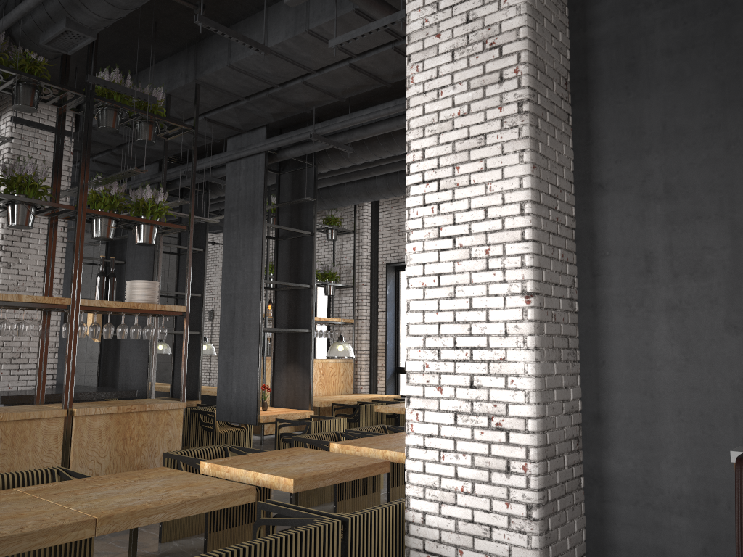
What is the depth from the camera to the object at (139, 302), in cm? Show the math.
Edges: (124, 301), (158, 302)
Actual size parallel to the image plane ≈ 35.5 cm
Size in the image = √((158 − 124)² + (302 − 301)²) = 34 px
Focal length ≈ 640 px
Depth = focal length × actual size ÷ size in the image = 640 × 35.5 ÷ 34 = 668.2 cm
